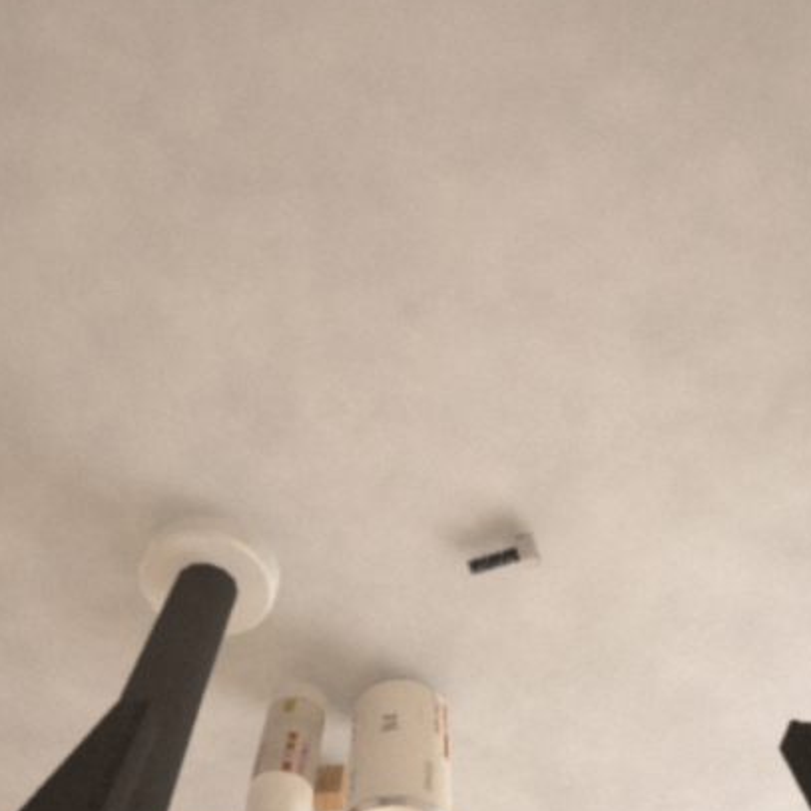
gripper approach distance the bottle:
22.2 centimeters
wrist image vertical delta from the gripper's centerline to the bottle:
30.6 centimeters down
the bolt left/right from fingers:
4.5 centimeters right
